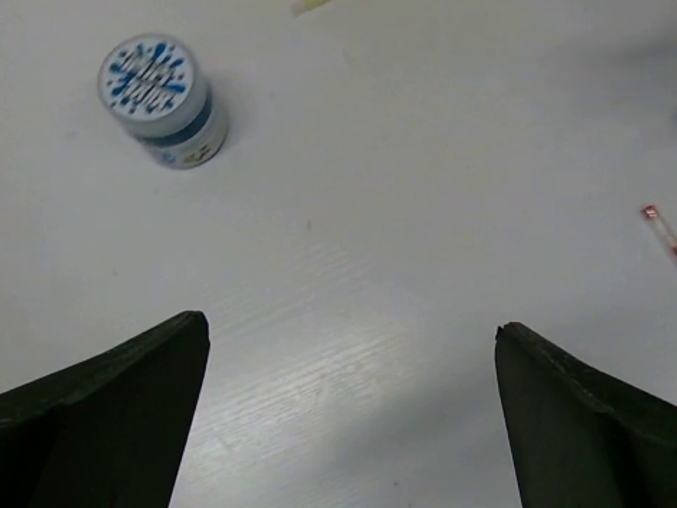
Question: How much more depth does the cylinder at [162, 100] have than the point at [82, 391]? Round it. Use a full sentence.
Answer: How much farther the cylinder at [162, 100] is than the point at [82, 391] from the camera: 26 cm.

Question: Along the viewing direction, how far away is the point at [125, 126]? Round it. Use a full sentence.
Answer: The distance between the lens and the point at [125, 126] is 36 cm.

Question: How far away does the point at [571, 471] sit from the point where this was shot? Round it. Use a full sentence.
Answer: The range from the camera to the point at [571, 471] is 9 cm.

